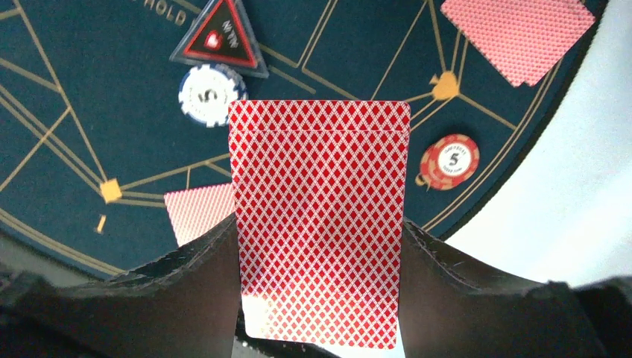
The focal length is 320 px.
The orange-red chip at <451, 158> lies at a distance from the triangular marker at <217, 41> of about 20 cm.
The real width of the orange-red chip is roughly 4 cm.
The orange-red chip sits 26 cm from the camera.
